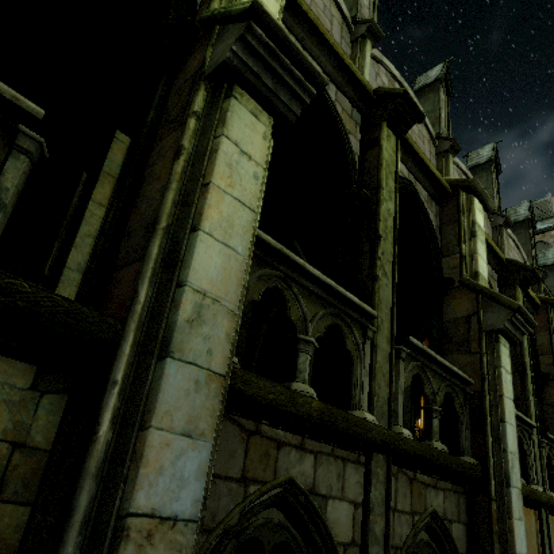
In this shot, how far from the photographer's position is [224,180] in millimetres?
3329

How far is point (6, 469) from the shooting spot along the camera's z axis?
2.28 m

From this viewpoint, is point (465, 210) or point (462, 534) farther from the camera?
point (465, 210)

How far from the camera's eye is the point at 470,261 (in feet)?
27.0

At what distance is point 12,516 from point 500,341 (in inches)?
285

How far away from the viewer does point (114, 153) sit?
6311 millimetres

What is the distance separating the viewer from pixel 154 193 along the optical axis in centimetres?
346

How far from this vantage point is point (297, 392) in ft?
12.7

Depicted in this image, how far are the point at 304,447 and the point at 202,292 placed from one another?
202cm

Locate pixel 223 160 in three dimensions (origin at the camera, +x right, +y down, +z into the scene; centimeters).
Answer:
(-42, -88, 337)

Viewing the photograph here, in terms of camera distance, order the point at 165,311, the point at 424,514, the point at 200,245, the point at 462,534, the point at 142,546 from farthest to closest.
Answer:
the point at 462,534, the point at 424,514, the point at 200,245, the point at 165,311, the point at 142,546

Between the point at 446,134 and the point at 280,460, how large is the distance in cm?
1858

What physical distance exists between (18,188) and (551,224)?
40364 millimetres

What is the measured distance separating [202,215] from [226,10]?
6.49 ft

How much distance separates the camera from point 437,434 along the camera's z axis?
5885mm

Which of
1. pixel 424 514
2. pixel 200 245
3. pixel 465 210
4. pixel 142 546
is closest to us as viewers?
pixel 142 546

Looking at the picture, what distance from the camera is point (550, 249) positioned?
31800mm

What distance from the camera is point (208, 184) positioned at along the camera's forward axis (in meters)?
3.22

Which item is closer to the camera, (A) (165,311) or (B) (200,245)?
(A) (165,311)

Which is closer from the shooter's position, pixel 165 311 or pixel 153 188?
pixel 165 311

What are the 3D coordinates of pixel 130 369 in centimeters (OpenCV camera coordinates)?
(-91, 57, 259)

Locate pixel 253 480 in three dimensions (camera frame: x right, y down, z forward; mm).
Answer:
(-204, 1686, 3453)

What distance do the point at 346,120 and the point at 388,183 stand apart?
123cm
